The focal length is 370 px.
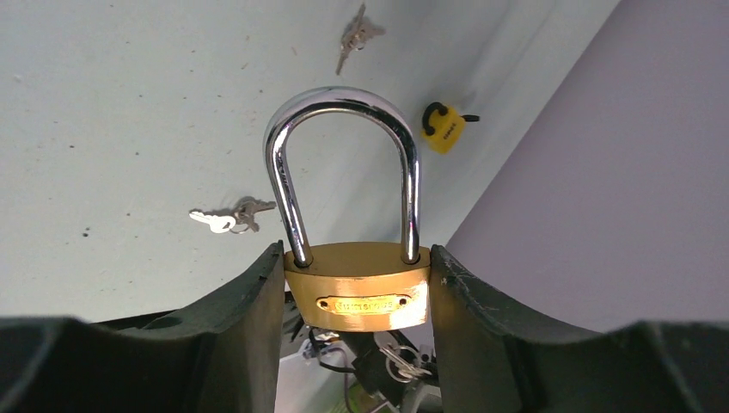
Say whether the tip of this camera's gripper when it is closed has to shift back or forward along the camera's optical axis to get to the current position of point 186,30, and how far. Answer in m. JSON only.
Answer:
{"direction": "forward", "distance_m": 0.050}

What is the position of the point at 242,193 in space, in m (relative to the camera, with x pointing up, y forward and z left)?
(0.011, 0.298, 0.100)

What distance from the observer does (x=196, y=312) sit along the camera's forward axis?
0.267ft

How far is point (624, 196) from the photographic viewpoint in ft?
2.101

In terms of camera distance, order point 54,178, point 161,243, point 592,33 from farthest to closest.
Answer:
point 592,33 > point 161,243 > point 54,178

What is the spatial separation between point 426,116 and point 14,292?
0.360 meters

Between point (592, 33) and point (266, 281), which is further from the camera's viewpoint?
point (592, 33)

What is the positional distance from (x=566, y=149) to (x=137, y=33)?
708 millimetres

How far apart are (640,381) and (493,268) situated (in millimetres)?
760

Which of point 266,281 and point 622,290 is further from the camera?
point 622,290

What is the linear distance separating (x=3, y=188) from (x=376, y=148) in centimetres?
28.4

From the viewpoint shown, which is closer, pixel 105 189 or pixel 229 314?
pixel 229 314

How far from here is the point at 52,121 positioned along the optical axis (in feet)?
0.597

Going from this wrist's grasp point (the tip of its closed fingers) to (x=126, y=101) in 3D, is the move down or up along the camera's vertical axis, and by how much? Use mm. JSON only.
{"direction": "up", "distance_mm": 77}

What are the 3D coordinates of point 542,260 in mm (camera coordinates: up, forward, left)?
(-102, 704, -335)

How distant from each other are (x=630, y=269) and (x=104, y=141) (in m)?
0.748

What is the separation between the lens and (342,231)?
444mm

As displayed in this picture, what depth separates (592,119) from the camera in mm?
674

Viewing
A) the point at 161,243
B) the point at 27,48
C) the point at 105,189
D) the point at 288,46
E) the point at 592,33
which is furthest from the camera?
the point at 592,33

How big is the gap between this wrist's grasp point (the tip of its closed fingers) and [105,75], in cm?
16.1

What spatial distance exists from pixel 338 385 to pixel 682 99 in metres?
0.858

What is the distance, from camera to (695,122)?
0.596m

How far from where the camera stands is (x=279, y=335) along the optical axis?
10.9cm

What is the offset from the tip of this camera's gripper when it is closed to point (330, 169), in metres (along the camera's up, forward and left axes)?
(0.055, 0.209, 0.034)

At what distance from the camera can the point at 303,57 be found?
26.0 cm

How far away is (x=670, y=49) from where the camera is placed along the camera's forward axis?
0.620 m

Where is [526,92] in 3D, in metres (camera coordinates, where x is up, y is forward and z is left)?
(0.179, 0.575, -0.249)
